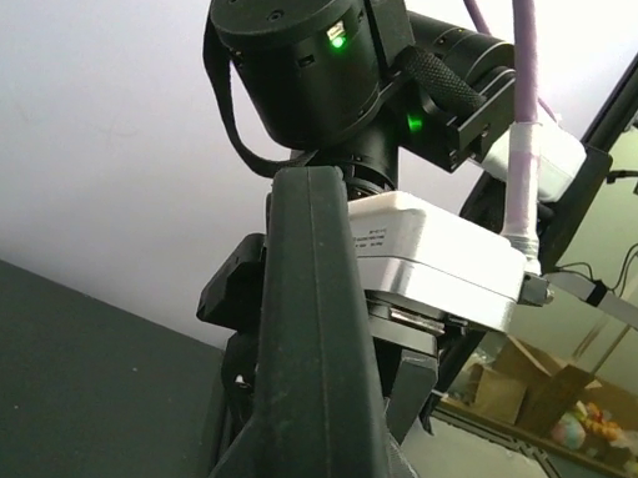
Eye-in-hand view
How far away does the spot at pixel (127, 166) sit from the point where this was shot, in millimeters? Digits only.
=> 657
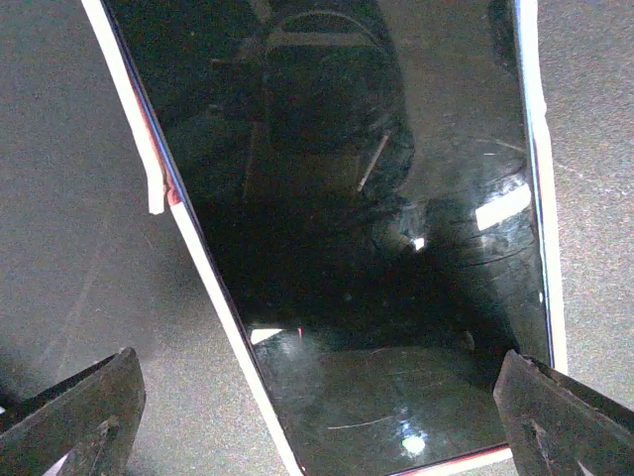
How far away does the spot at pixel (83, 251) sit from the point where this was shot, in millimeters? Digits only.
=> 95
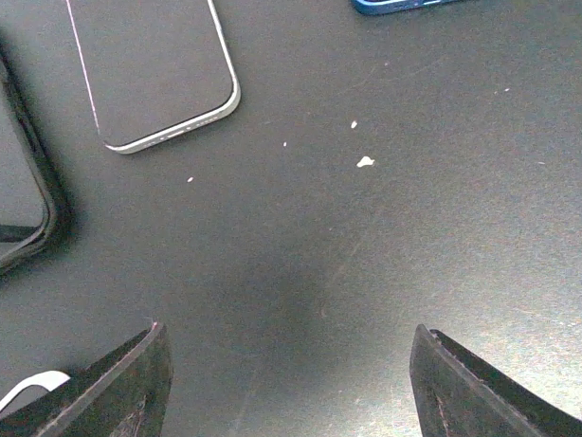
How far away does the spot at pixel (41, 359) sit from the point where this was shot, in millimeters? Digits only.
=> 170
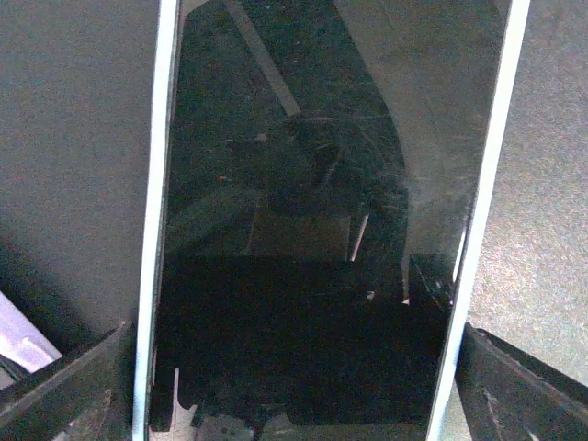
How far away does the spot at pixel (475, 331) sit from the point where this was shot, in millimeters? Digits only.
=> 89
